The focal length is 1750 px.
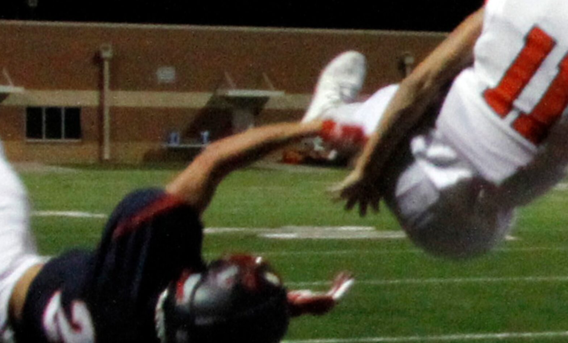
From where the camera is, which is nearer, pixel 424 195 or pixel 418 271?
pixel 424 195

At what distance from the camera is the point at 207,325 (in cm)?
427

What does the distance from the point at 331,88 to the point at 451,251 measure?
708 mm

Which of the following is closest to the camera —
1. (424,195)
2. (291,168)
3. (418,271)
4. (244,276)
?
(244,276)

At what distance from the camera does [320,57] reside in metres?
52.2

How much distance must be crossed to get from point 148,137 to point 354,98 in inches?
1796

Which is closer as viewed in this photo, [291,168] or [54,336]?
[54,336]

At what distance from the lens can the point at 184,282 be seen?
4.44 m

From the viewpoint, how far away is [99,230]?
52.9ft

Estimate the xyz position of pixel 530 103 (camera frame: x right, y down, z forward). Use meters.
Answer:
(0.70, -0.19, 4.95)

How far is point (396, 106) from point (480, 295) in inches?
200

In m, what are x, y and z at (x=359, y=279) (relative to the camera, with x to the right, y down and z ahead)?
(0.48, 0.69, 11.15)

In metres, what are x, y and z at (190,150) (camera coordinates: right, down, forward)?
(-2.77, -0.62, 51.70)

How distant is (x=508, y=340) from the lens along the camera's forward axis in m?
7.95

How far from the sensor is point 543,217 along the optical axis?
19.4 metres

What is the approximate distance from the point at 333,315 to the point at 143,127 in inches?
1676

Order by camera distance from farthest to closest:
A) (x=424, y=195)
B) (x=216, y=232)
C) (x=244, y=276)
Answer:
(x=216, y=232) > (x=424, y=195) > (x=244, y=276)

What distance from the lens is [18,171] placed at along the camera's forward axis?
139 ft

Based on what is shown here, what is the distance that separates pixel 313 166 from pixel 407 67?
588cm

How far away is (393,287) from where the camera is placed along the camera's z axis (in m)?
10.6

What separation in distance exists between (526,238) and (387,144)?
10.4 metres

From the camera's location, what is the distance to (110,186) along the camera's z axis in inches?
1164

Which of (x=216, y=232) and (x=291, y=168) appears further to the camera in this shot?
(x=291, y=168)
